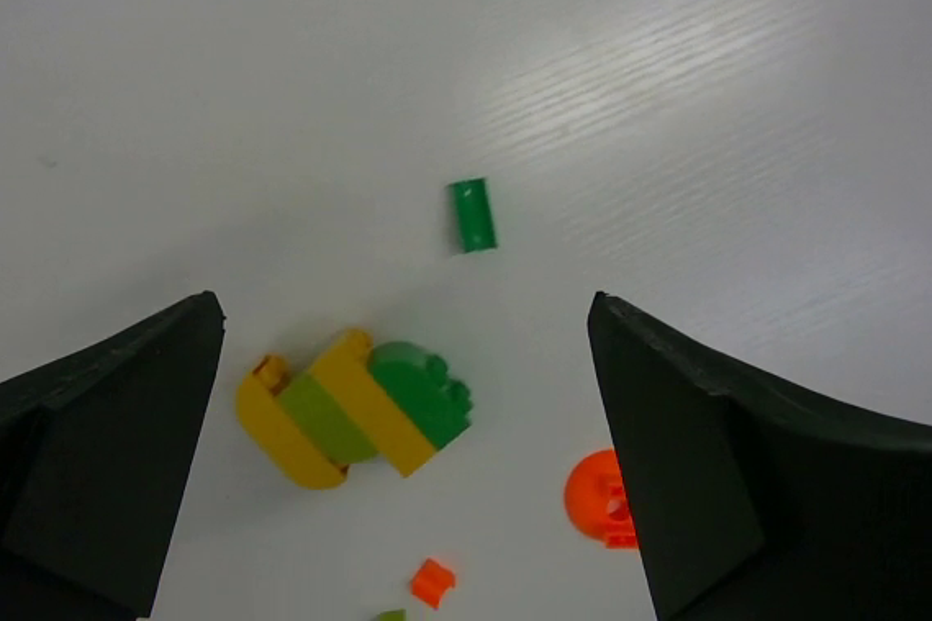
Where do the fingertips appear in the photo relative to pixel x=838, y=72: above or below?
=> The fingertips appear below pixel x=838, y=72 in the photo.
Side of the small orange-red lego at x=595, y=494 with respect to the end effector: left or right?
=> I'm going with right.
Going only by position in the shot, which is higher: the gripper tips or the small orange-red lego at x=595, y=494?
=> The gripper tips are higher in the shot.
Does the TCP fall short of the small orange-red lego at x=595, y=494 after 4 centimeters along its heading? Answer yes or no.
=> no
